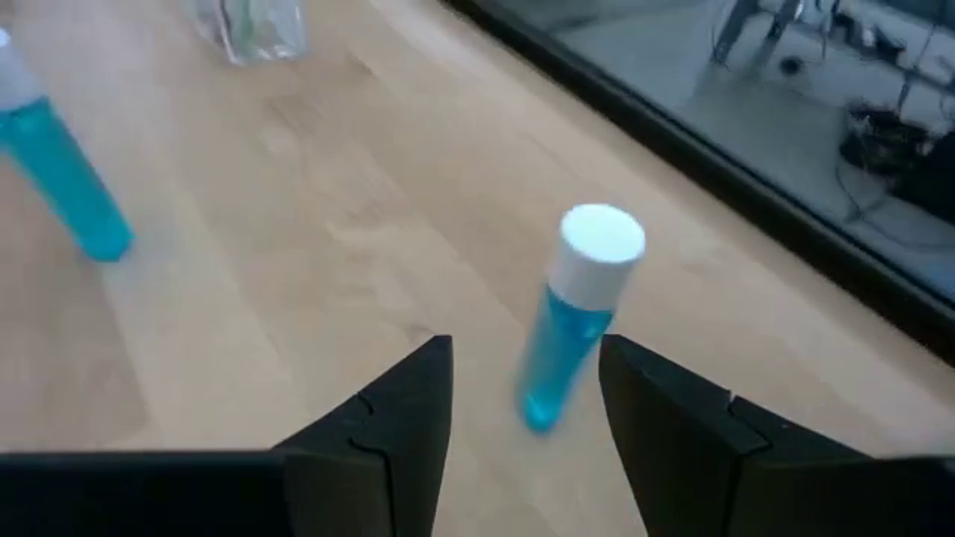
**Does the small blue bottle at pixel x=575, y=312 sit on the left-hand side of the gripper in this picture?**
No.

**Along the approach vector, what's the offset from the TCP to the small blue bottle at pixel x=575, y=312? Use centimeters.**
Still 2.6 centimeters.

